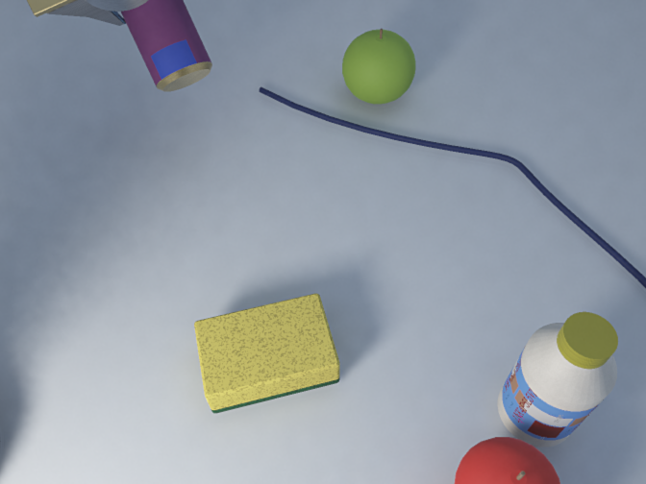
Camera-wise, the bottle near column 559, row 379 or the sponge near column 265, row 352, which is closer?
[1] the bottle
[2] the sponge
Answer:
[1] the bottle
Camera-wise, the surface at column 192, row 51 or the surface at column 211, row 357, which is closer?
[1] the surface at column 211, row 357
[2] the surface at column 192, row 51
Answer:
[1] the surface at column 211, row 357
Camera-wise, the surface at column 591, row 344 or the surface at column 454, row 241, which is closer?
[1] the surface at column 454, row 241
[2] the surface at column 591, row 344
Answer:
[2] the surface at column 591, row 344
